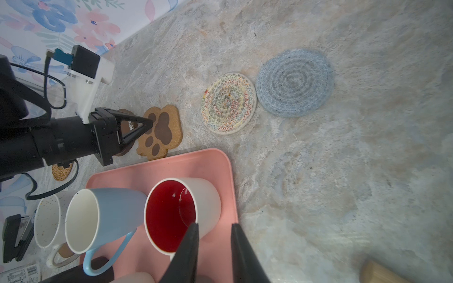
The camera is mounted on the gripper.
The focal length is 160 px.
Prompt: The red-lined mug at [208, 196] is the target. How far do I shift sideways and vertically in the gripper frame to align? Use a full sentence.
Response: In gripper coordinates, pointing the fingers straight at the red-lined mug at [208, 196] calls for a shift of 1.3 centimetres to the left and 7.5 centimetres down.

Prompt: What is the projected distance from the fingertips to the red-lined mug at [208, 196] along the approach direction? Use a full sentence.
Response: Along the tool axis, the red-lined mug at [208, 196] sits beyond the tool tip by 10.5 centimetres.

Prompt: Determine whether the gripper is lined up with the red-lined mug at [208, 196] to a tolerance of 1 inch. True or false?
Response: False

